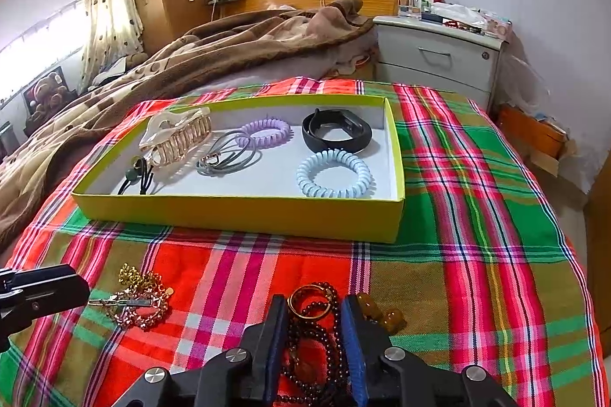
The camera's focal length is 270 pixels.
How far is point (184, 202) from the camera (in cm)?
15.2
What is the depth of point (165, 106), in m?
0.360
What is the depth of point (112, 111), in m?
0.425
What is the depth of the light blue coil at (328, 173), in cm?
19.0
